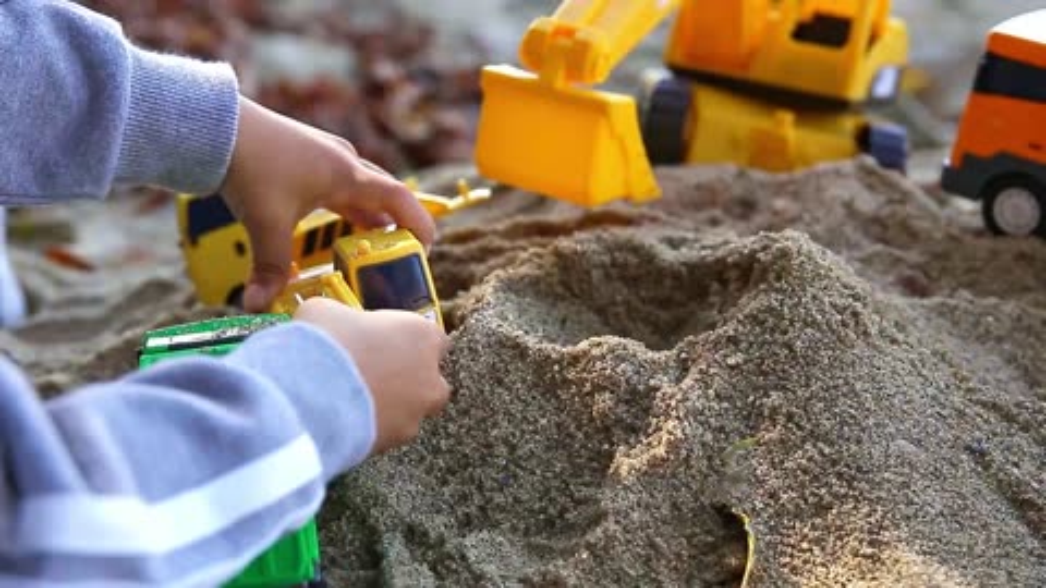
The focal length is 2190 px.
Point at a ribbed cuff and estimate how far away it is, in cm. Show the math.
Location: (317, 390)
Opposite edges: (271, 327), (367, 456)
Apparent span = sqrt((367 - 271)^2 + (456 - 327)^2) = 161 px
Physical span ≈ 7.4 cm
Depth = focal length * physical span / apparent span = 2190 * 7.4 / 161 = 100.7 cm
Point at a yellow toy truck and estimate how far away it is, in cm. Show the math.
Location: (234, 247)
Opposite edges: (184, 255), (489, 197)
Apparent span = sqrt((489 - 184)^2 + (255 - 197)^2) = 310 px
Physical span ≈ 19.8 cm
Depth = focal length * physical span / apparent span = 2190 * 19.8 / 310 = 139.9 cm
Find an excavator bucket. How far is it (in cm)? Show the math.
Location: (561, 140)
Opposite edges: (482, 107), (657, 184)
Apparent span = sqrt((657 - 482)^2 + (184 - 107)^2) = 191 px
Physical span ≈ 12.1 cm
Depth = focal length * physical span / apparent span = 2190 * 12.1 / 191 = 138.7 cm
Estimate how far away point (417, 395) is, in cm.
106.8
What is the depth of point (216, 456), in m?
0.965
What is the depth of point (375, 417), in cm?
103.5
